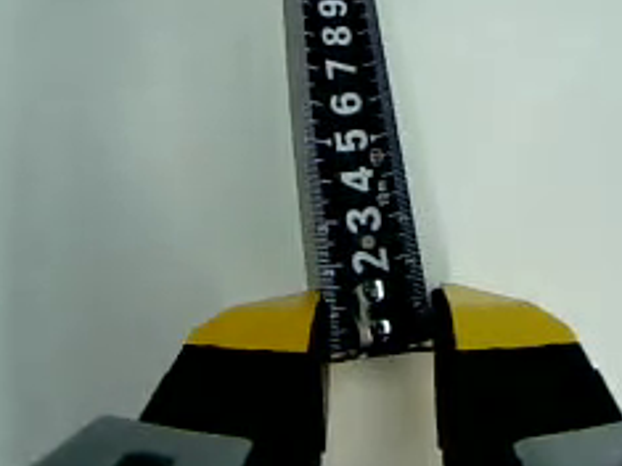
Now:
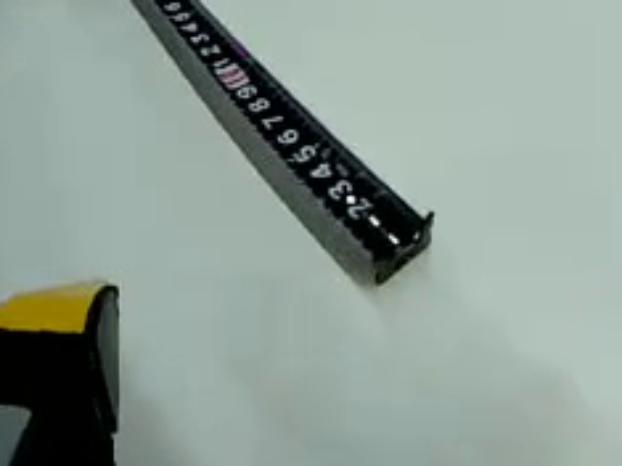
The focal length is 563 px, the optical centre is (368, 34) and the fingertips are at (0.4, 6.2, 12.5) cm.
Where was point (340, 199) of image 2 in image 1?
[347, 199]
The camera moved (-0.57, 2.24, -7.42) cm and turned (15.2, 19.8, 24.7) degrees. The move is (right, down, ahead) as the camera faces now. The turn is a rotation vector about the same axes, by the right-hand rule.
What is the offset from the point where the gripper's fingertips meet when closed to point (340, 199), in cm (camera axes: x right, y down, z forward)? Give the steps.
In image 1: (347, 199)
Lens distortion: small
Without the rotation = (347, 199) rotated by (-15.2, -19.8, -24.7) degrees = (255, 429)
Disparity in y = 429 - 199 = 230 px
Pixels from centre = 429 - 34 = 395 px
Depth = (focal length * move down - pixels from centre * move ahead) / disparity = (563 * 2.24 - 395 * (-7.42)) / 230 = (1261.12 - (-2930.9)) / 230 = 4192.02 / 230 = 18.2 cm
Right of the camera ~ -0.9 cm
Down from the camera ~ 5.5 cm
Offset = (right, down, depth) - fingertips = (-0.9, 5.5, 18.2) - (0.4, 6.2, 12.5) = (-1.3, -0.7, 5.7) cm
Would the fingertips close on that exact spot? no
